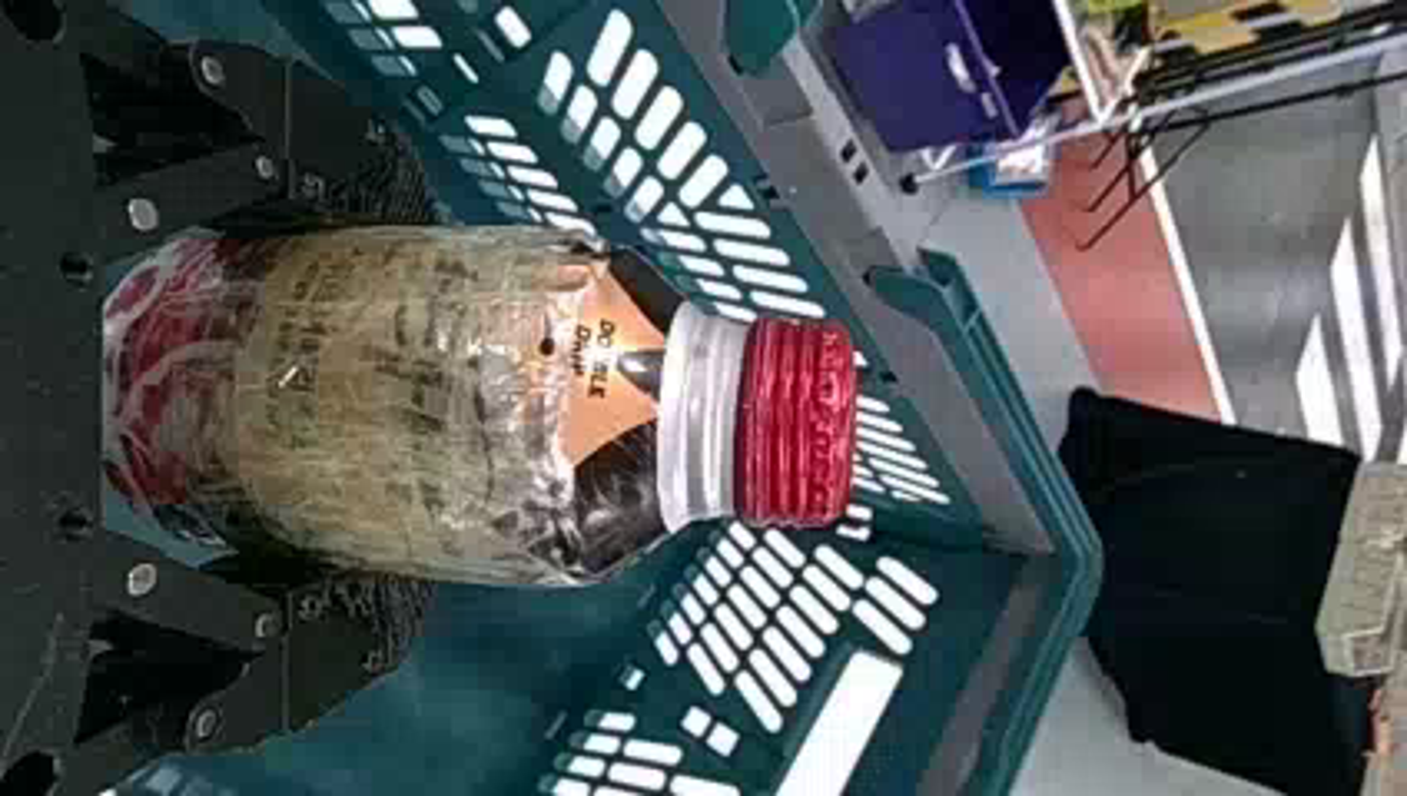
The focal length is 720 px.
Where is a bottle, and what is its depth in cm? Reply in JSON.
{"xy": [423, 402], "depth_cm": 12.1}
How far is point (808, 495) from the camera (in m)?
0.13
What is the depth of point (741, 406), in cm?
12.9
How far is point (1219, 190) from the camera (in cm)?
334.3
